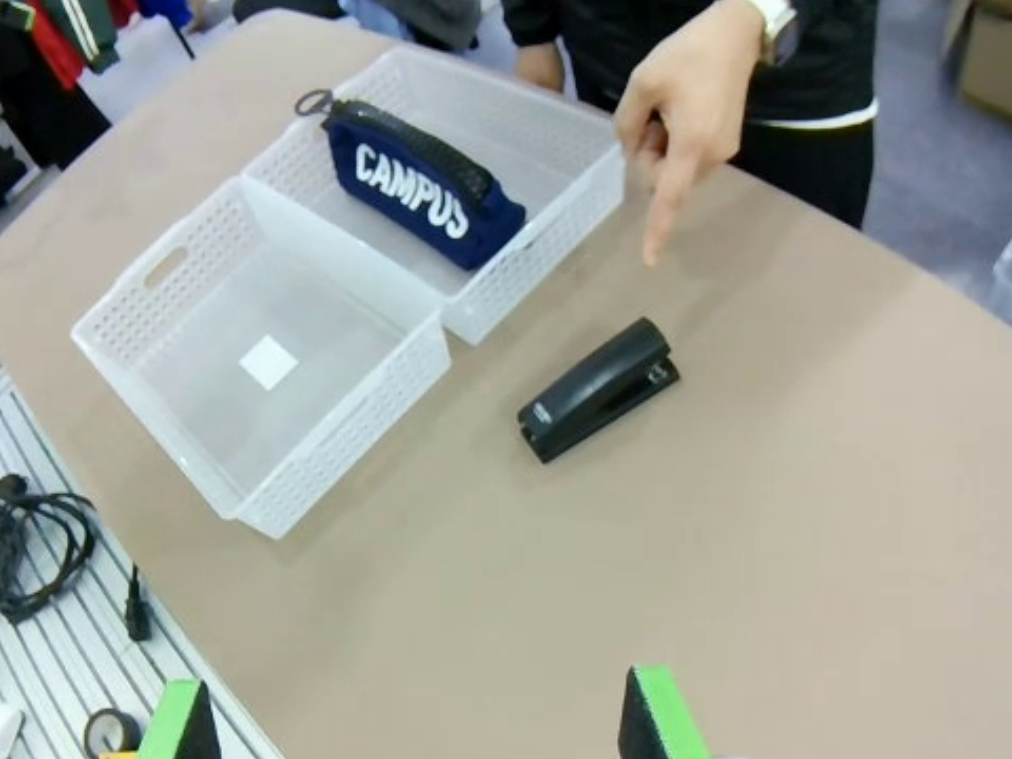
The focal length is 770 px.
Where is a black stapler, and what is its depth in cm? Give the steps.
Position in the image: (629, 370)
Endpoints: (526, 437), (666, 344)
Size in the image = √((666 - 526)² + (437 - 344)²) = 168 px
True size ≈ 11.4 cm
Depth = focal length · true size / size in the image = 770 · 11.4 / 168 = 52.2 cm
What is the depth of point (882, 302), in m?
0.498
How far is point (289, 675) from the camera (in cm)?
51.9
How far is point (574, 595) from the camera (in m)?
0.482
